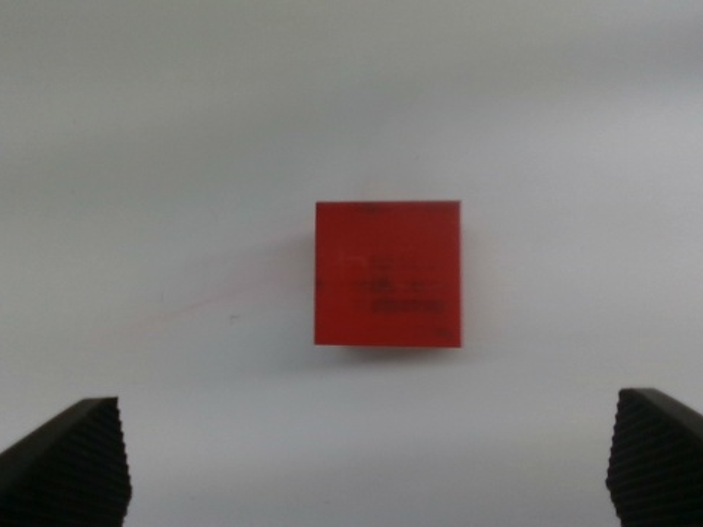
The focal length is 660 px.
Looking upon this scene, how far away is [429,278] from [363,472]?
0.096m

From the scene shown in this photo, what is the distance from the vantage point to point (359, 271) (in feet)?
0.762

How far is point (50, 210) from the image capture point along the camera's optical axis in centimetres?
30.1

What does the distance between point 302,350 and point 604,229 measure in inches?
5.31

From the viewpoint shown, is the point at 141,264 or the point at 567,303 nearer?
the point at 567,303

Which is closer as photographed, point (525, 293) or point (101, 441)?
point (101, 441)

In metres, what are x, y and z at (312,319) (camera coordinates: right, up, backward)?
(-0.017, -0.024, -0.284)

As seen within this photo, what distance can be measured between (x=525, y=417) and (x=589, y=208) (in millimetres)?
90

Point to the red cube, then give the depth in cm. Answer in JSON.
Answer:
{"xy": [388, 274], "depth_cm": 23.1}

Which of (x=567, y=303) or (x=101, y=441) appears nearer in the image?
(x=101, y=441)

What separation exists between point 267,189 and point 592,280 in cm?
14.2

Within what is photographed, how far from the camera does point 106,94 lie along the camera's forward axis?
30.4cm

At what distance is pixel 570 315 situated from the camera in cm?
27.2

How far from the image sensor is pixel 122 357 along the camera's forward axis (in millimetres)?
291

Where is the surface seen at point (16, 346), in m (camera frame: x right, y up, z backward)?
(-0.151, -0.037, -0.297)

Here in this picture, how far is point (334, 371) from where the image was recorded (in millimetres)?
281

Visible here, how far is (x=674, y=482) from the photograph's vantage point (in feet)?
0.324

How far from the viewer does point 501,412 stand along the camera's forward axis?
0.272 m
